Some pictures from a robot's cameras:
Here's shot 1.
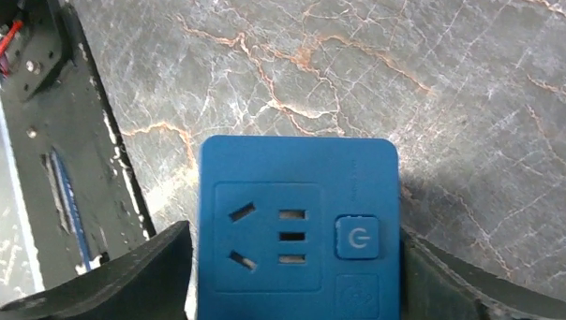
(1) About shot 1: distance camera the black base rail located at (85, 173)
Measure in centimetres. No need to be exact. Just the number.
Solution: 30
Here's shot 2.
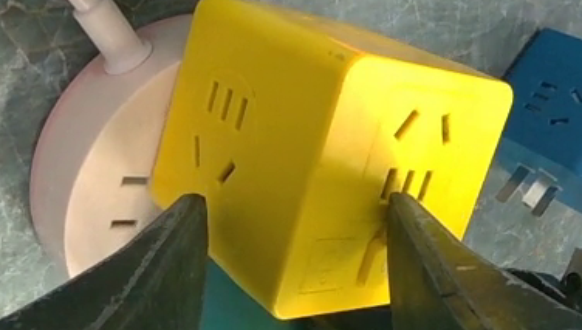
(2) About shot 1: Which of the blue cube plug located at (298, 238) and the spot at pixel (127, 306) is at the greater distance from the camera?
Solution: blue cube plug located at (298, 238)
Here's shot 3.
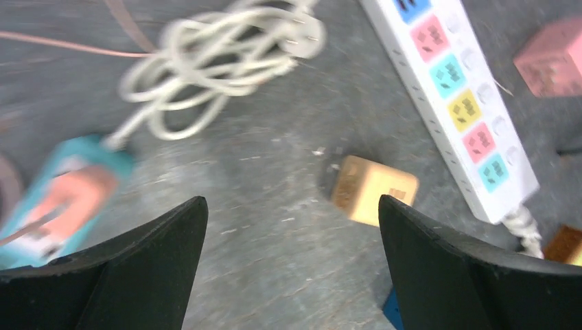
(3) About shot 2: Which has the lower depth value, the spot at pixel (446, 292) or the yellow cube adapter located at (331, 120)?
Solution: spot at pixel (446, 292)
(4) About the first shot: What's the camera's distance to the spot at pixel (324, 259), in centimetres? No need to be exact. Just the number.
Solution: 11
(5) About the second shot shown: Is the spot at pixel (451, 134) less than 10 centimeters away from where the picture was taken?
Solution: no
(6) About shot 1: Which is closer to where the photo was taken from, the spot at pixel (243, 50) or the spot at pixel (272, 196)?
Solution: spot at pixel (272, 196)
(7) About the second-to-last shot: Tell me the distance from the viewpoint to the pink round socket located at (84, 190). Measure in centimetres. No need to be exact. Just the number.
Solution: 17
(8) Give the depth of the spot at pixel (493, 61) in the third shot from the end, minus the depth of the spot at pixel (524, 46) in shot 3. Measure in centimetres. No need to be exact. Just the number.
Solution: -19
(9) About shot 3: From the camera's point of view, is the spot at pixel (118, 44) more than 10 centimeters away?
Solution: yes
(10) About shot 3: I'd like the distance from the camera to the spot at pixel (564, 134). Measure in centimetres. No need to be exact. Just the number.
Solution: 39
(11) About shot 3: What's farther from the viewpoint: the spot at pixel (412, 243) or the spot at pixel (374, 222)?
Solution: spot at pixel (374, 222)
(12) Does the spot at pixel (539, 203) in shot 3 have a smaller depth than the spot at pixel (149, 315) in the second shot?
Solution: no
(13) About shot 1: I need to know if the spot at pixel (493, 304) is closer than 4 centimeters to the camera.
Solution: no
